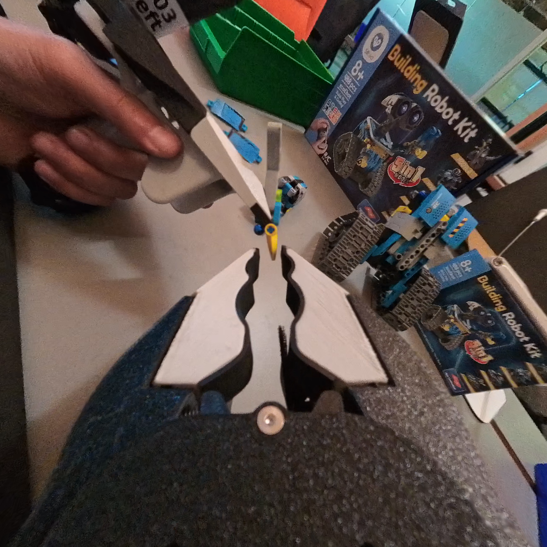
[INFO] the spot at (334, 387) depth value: 6 cm.
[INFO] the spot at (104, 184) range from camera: 15 cm.
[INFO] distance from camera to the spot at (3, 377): 11 cm.
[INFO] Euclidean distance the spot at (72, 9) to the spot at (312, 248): 29 cm.
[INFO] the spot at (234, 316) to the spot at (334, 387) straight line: 4 cm.
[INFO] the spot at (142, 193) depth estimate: 23 cm.
